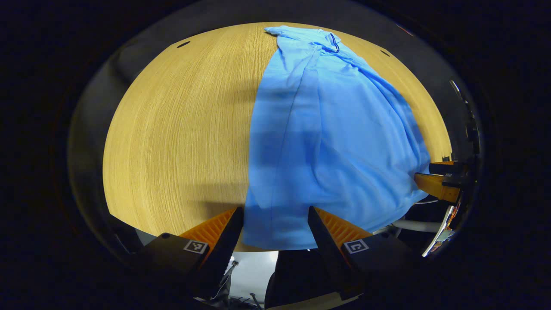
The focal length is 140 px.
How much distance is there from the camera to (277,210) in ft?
0.476

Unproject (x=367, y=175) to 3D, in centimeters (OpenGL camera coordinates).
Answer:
(12.3, -2.6, -15.1)

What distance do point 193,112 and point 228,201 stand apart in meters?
0.147

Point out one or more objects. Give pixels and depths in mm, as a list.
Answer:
- blue shirt [327,138]: 157 mm
- wooden table [180,129]: 157 mm

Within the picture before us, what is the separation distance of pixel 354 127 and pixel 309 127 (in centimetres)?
7.0

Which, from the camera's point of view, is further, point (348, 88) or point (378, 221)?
point (348, 88)

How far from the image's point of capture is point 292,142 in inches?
6.12

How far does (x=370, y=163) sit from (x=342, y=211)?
0.267ft

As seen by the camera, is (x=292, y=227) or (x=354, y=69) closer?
(x=292, y=227)

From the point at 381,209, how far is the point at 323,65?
278 millimetres

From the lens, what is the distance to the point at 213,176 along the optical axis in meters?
0.150

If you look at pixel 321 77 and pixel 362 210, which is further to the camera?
pixel 321 77

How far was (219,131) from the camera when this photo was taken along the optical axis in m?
0.159

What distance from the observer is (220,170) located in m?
0.151

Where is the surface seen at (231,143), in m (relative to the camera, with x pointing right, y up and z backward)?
(-0.051, 0.019, -0.157)

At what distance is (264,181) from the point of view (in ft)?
0.491

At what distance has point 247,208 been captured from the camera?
146mm

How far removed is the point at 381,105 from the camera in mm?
168
